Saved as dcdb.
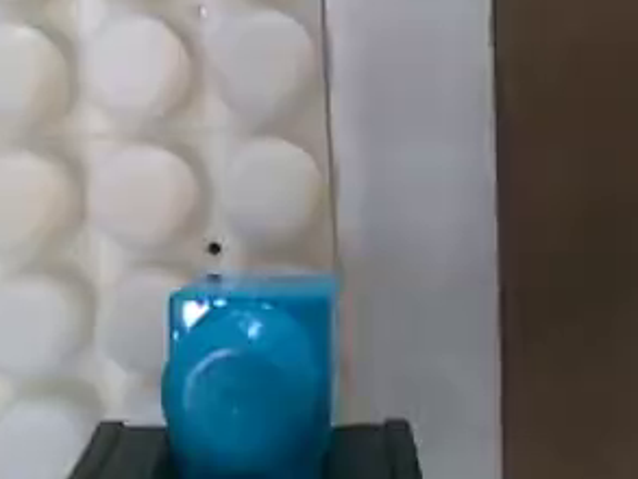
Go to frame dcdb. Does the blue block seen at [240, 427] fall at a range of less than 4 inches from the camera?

no

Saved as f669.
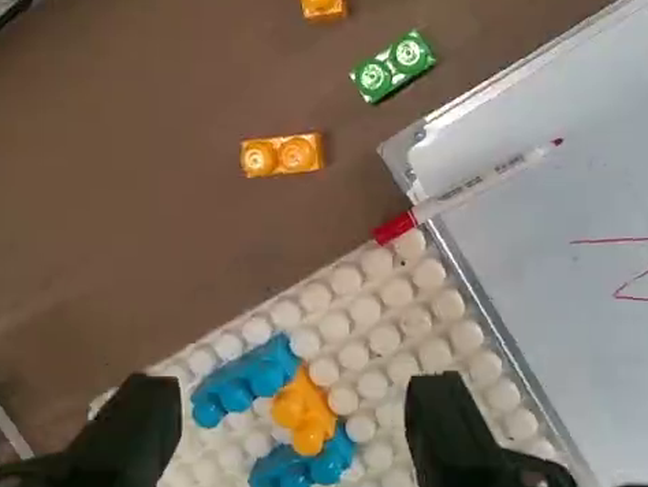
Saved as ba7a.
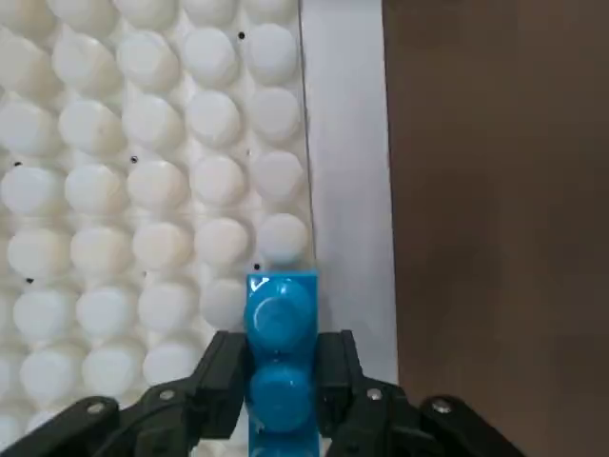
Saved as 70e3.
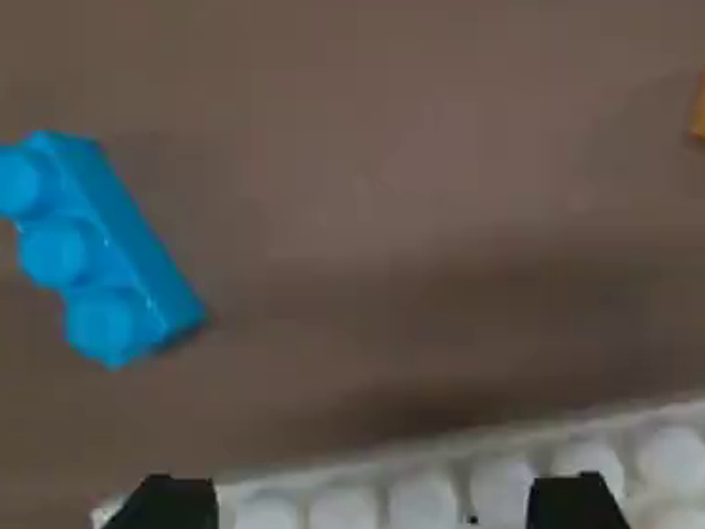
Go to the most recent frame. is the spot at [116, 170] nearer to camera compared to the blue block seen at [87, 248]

no

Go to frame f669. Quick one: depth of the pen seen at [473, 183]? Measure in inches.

16.9

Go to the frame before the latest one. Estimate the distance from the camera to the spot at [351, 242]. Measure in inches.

8.2

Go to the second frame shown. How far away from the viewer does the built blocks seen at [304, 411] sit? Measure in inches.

18.0

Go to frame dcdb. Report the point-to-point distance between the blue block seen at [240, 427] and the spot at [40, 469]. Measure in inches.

4.2

